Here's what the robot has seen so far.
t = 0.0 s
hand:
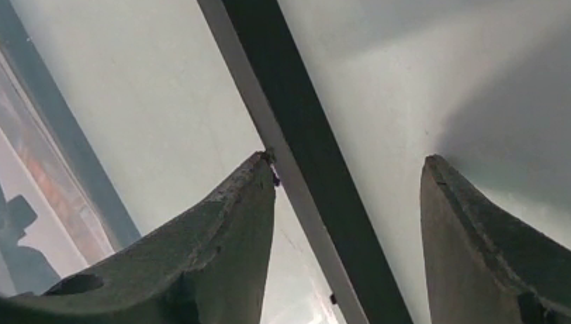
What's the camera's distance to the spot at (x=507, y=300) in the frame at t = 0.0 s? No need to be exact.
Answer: Approximately 7 centimeters.
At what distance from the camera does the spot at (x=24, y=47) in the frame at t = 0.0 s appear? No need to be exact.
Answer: Approximately 44 centimeters.
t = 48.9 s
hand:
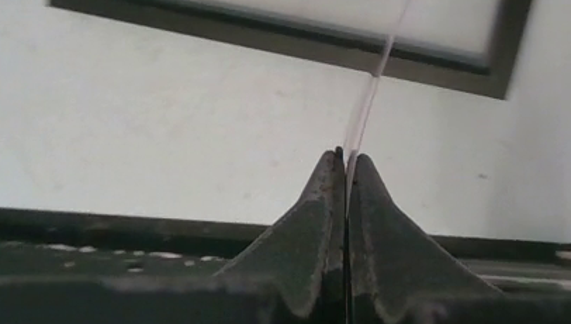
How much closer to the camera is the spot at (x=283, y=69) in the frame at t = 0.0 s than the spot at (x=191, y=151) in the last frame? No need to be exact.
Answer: 33 centimeters.
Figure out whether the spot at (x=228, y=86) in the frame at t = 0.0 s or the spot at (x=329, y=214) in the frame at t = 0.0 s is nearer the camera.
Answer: The spot at (x=329, y=214) in the frame at t = 0.0 s.
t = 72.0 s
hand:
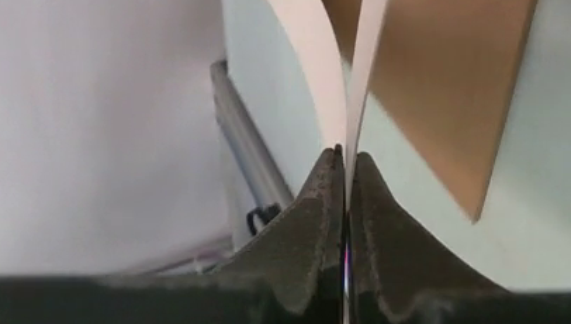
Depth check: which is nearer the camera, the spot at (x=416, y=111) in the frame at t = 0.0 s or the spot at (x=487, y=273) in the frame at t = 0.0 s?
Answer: The spot at (x=487, y=273) in the frame at t = 0.0 s.
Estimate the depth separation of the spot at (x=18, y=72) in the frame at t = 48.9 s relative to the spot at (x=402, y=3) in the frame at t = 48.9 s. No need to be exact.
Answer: Approximately 10 centimeters.
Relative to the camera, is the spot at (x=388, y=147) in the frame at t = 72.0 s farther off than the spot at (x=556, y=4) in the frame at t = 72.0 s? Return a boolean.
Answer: True
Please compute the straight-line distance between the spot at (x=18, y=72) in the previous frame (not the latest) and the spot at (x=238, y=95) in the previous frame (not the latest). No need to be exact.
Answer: Approximately 18 centimeters.
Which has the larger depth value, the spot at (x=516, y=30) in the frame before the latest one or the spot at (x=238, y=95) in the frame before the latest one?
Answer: The spot at (x=238, y=95) in the frame before the latest one.
